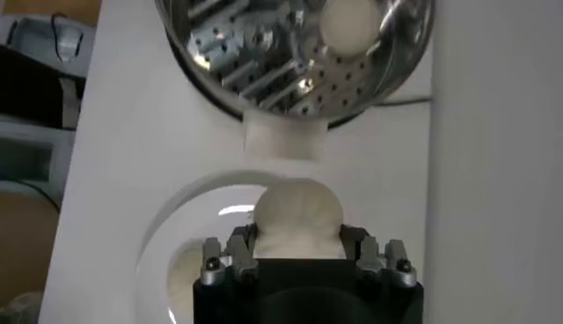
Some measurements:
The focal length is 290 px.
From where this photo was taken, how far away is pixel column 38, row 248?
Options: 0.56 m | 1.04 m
1.04 m
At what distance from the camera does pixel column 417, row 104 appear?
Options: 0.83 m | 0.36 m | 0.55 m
0.55 m
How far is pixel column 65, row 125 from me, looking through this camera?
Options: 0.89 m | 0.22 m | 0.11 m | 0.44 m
0.89 m
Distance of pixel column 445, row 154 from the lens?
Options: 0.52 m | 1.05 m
0.52 m
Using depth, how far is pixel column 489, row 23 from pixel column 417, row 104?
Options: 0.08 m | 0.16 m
0.16 m
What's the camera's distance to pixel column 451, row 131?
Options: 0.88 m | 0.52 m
0.52 m
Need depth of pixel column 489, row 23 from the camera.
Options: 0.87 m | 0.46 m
0.46 m
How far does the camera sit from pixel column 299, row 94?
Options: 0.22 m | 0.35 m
0.35 m
